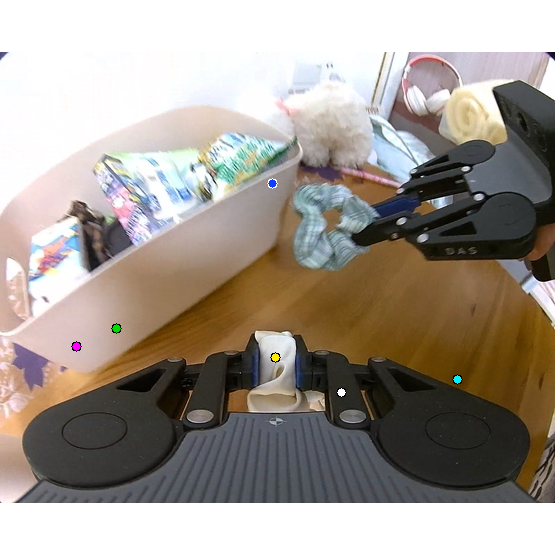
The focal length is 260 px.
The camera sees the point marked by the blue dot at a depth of nineteen centimetres.
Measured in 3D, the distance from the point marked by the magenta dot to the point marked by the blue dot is nineteen centimetres.
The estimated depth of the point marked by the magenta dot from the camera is fourteen centimetres.
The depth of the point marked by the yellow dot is twelve centimetres.
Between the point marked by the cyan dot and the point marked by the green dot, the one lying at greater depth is the point marked by the cyan dot.
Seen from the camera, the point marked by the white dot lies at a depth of seven centimetres.
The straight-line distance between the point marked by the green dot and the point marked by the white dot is seventeen centimetres.
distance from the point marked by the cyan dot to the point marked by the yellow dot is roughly twenty-four centimetres
